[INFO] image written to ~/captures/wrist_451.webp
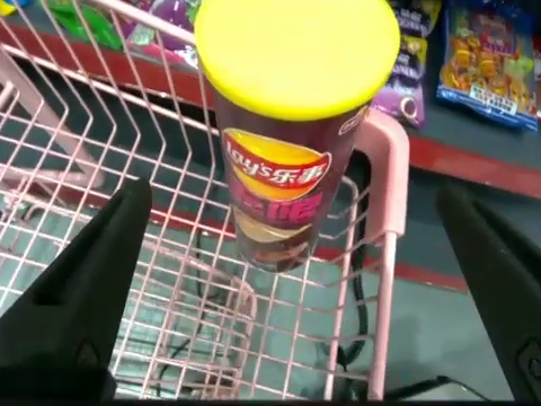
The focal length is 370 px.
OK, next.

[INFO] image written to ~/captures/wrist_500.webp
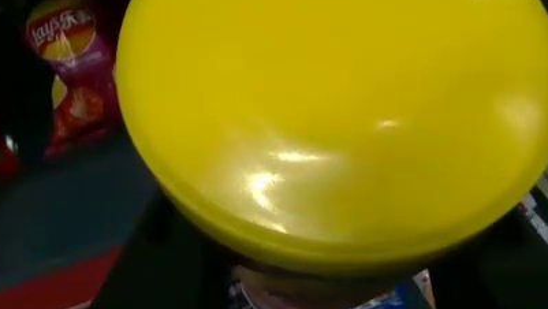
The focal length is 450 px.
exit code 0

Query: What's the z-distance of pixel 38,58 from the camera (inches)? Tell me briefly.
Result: The camera is 19.3in from pixel 38,58.
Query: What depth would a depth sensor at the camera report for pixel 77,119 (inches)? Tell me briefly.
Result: Estimated at 19.9in.
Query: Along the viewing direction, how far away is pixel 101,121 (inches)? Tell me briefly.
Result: Estimated at 20.2in.
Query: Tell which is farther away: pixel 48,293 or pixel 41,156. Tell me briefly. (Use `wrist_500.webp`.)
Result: Pixel 41,156 is the farther one.
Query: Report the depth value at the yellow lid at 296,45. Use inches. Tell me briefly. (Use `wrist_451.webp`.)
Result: It's about 4.9in away.
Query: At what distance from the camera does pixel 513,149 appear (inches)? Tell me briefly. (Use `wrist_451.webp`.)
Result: Maybe 21.4in.
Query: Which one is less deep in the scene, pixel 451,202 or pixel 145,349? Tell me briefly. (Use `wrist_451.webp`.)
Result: Pixel 451,202, by the look of it.
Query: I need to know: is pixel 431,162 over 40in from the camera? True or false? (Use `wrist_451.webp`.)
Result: False
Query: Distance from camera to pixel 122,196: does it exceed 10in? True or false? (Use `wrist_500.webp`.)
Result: True
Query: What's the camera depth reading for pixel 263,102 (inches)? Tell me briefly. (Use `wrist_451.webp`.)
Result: About 4.7in.
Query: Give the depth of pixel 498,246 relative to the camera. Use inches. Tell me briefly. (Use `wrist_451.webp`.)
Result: Approximately 3.7in.
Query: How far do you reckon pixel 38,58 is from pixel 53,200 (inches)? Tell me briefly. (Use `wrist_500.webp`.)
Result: About 6.3in.
